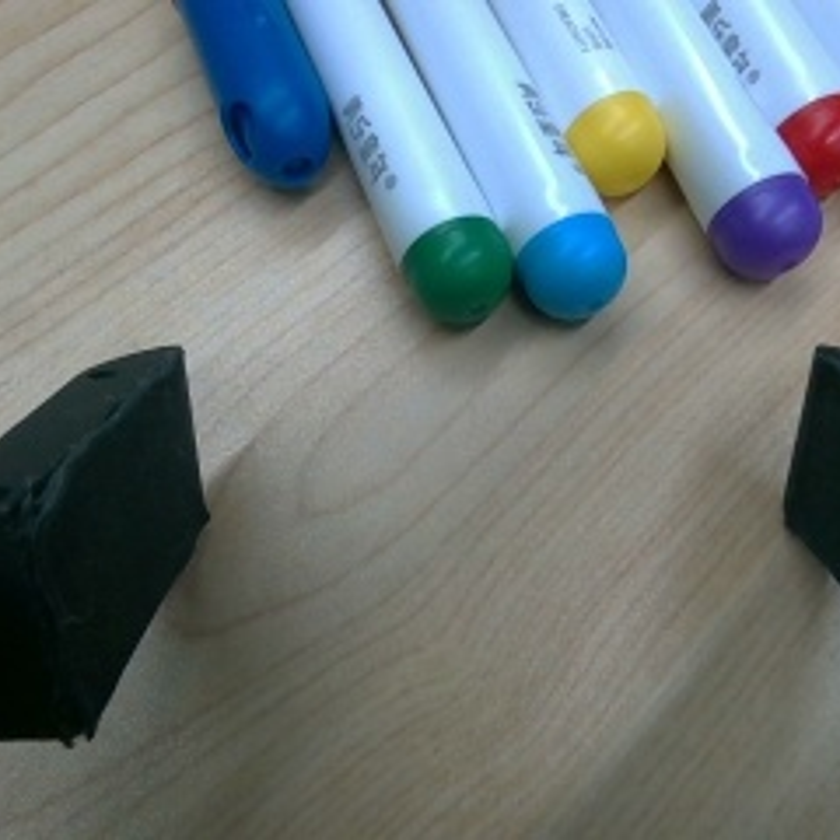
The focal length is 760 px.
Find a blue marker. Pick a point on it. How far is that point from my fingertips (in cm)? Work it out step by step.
Where the fingertips would meet: at (481, 386), depth ≈ 10.8 cm
Blue marker: at (260, 71), depth ≈ 11.3 cm
Forward = object depth − fingertip depth = 11.3 − 10.8 = 0.5 cm
Right of the fingertips ≈ -3.3 cm
Down from the fingertips ≈ -4.7 cm
Straight-line distance = √(forward² + right² + down²) = √(0.5² + (-3.3)² + (-4.7)²) = 5.8 cm
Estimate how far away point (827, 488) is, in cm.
8.6
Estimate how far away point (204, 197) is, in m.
0.122
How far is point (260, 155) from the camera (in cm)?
11.2
